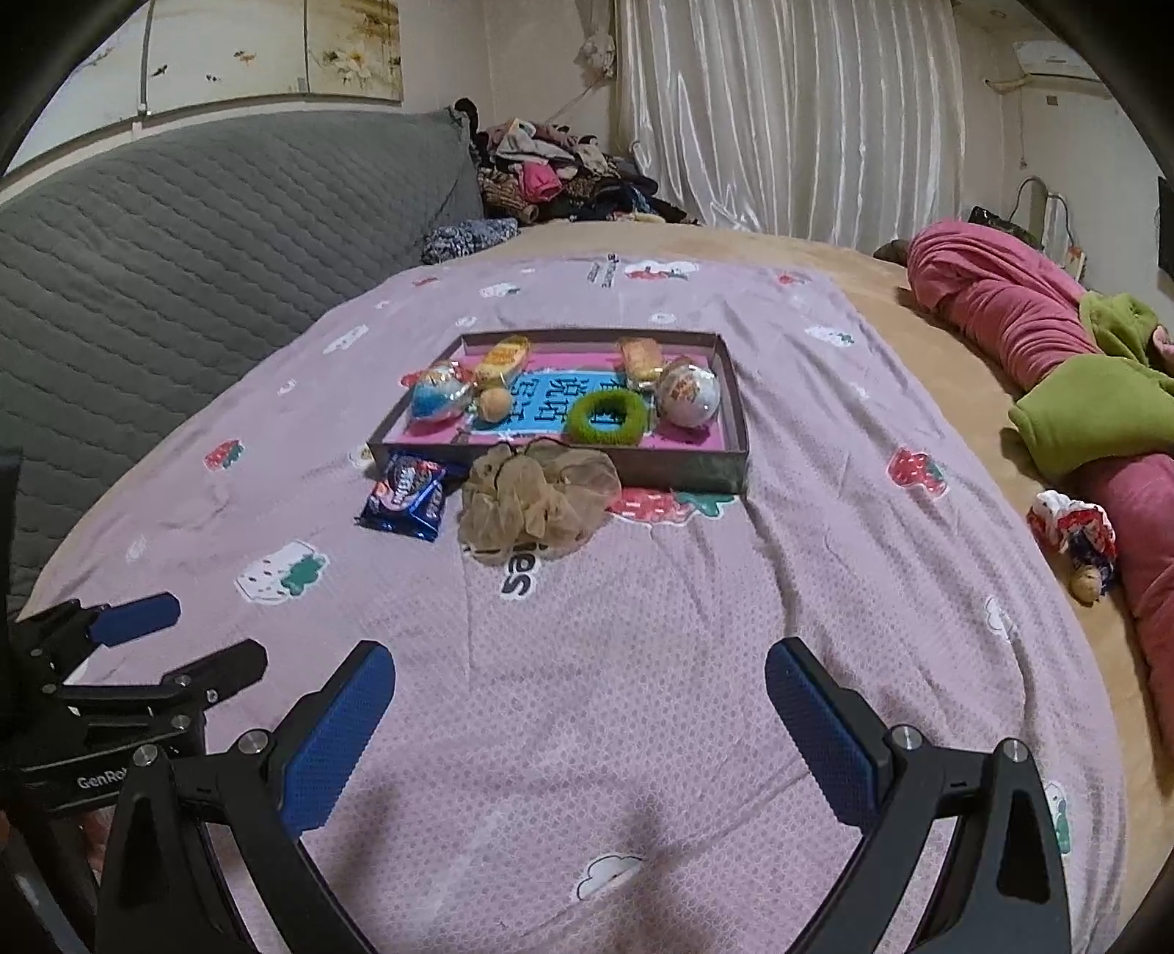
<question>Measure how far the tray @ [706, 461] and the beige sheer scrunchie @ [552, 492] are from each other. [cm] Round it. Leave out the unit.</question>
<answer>12</answer>
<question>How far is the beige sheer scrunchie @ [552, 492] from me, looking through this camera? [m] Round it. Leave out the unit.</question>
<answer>0.26</answer>
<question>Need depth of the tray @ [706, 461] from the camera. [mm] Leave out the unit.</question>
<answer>308</answer>
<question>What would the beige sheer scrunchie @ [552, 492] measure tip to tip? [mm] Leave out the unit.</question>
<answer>105</answer>
